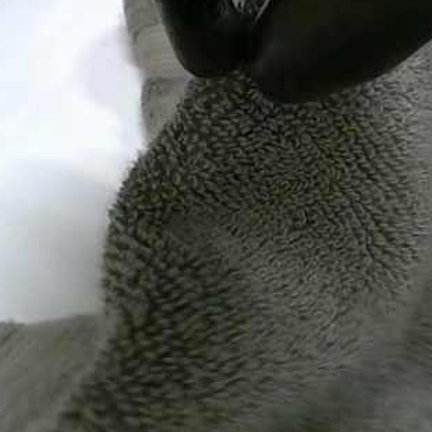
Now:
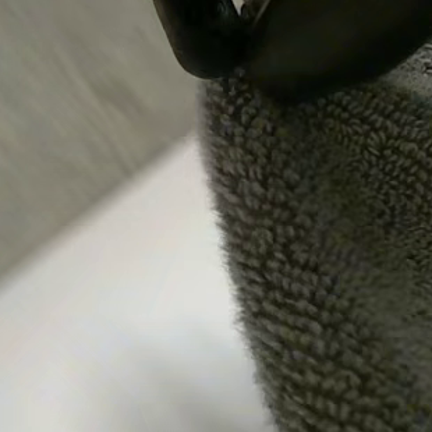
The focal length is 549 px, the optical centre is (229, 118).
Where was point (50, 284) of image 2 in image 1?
out of view
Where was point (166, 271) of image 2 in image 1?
out of view
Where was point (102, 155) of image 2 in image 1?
out of view
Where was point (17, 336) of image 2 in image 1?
out of view
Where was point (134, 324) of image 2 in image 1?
out of view
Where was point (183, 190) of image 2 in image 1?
out of view
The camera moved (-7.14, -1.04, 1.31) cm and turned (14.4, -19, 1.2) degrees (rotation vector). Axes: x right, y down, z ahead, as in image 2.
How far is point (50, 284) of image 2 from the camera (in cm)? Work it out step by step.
Match in image 1: out of view, so can't triangulate
Depth by eye ≈ 53.9 cm
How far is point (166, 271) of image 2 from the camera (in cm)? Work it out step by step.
Match in image 1: out of view, so can't triangulate
Depth by eye ≈ 44.8 cm
